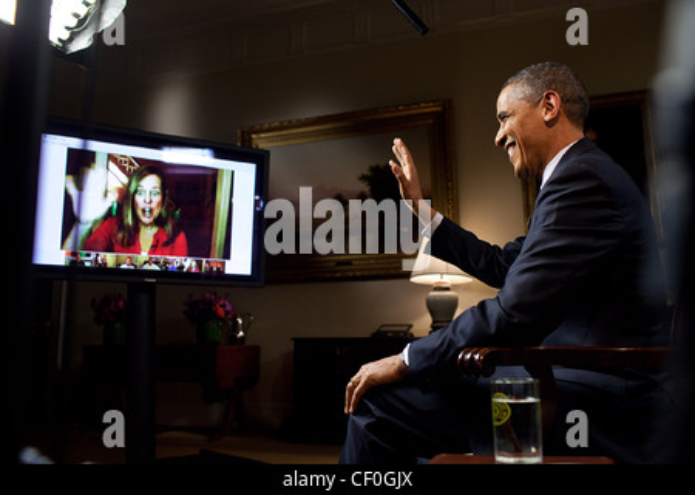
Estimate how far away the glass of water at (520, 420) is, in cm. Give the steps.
Edges: (515, 378), (518, 463)
Real size ≈ 13.9 cm
Size in the image = √((518 - 515)² + (463 - 378)²) = 85 px
Focal length ≈ 600 px
Distance from the camera = focal length × real size / size in the image = 600 × 13.9 / 85 = 98.1 cm
